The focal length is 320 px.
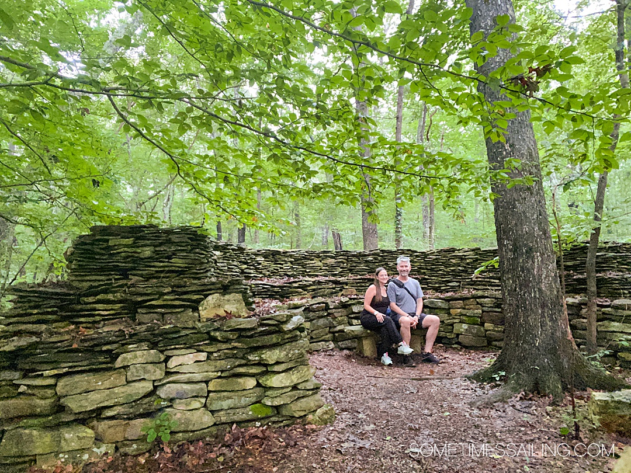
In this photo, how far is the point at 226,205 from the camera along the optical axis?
3717mm

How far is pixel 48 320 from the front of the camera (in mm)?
2947

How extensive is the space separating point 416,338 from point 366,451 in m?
2.73

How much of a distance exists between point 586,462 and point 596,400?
50cm

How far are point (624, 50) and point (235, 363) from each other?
541 cm

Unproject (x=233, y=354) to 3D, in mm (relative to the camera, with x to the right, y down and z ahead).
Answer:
(-811, 1168, 3195)

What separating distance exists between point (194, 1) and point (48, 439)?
3619 millimetres

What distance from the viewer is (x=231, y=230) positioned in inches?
597

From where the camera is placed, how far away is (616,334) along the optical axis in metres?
4.15

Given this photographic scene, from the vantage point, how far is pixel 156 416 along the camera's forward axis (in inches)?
113

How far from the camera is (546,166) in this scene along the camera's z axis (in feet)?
11.0

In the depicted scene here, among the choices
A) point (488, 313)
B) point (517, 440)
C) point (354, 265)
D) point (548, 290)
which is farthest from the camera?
point (354, 265)

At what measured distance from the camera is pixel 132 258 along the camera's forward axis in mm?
3586

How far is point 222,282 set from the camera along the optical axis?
361 centimetres

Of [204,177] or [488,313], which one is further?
[488,313]

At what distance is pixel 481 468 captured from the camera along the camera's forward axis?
2.43 m

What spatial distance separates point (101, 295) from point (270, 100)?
2512 mm

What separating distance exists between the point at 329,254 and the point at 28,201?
5223 millimetres

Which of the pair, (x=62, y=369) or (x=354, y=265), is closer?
(x=62, y=369)

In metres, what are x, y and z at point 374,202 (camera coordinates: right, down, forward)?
(0.58, -0.34, 3.21)

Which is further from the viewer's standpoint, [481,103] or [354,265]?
[354,265]

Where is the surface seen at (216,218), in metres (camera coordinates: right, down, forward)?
(-1.23, -0.23, 4.03)

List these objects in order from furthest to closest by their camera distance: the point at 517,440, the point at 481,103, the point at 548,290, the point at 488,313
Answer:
the point at 488,313, the point at 548,290, the point at 517,440, the point at 481,103
